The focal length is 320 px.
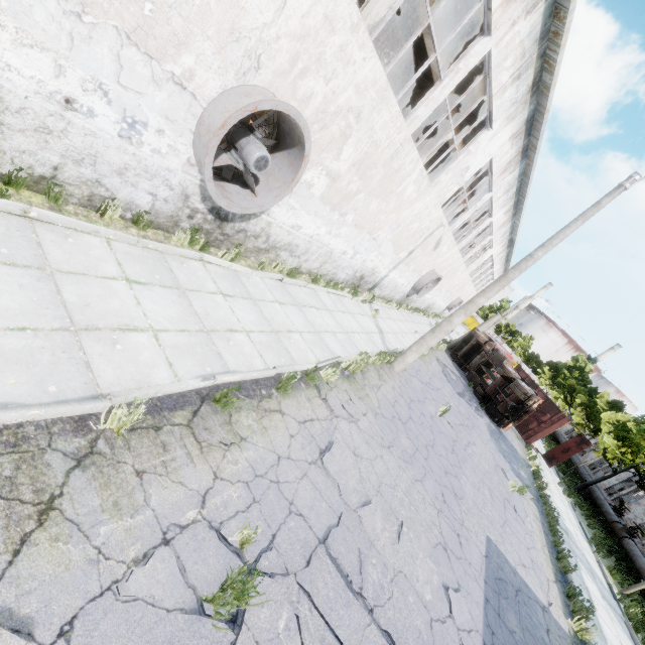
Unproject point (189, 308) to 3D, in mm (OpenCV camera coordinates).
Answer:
(-2339, -240, 5691)

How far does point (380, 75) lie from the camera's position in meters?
6.86

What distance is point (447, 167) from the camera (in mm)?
12070

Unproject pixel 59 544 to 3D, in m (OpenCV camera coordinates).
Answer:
(-2.05, 1.73, 2.52)

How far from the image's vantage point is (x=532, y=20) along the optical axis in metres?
8.23

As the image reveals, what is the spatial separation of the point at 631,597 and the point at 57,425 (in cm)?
2149

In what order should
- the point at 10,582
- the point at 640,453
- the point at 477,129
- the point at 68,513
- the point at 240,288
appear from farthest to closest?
1. the point at 640,453
2. the point at 477,129
3. the point at 240,288
4. the point at 68,513
5. the point at 10,582

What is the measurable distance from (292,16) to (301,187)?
342 cm

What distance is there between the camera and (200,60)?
4797 mm

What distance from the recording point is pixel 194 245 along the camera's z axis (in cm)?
717

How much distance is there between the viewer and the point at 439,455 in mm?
9461

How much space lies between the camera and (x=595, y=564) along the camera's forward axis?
13.6 m

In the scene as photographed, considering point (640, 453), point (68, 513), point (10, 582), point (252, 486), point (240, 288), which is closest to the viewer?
point (10, 582)

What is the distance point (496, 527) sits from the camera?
882cm

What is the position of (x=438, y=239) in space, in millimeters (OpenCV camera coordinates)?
(6277, -4484, 17391)

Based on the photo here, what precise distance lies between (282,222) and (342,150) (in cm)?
233

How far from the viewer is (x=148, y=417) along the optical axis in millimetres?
3756

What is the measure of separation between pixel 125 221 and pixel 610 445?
28124 millimetres

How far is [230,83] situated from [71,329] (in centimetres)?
450

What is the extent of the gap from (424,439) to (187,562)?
7767 millimetres

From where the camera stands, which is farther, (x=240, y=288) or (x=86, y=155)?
(x=240, y=288)

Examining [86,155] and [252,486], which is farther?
[86,155]

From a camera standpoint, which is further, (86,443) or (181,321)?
(181,321)
